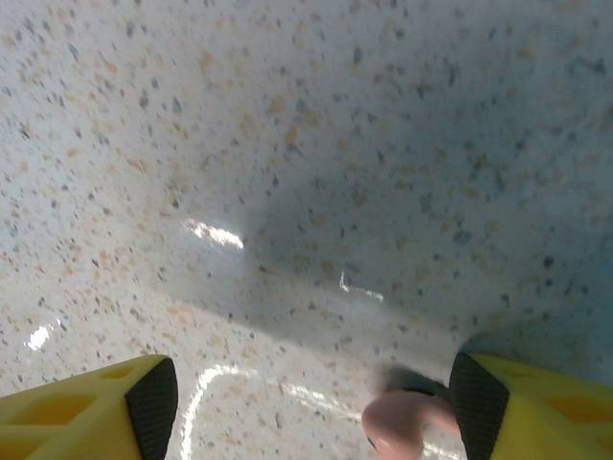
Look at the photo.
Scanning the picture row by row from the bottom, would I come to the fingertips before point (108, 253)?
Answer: Yes.
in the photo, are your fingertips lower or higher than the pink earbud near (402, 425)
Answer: In the photo, the fingertips appear higher than the pink earbud near (402, 425).
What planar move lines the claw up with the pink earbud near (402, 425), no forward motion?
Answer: Move 2.2 cm right and 1.0 cm down.
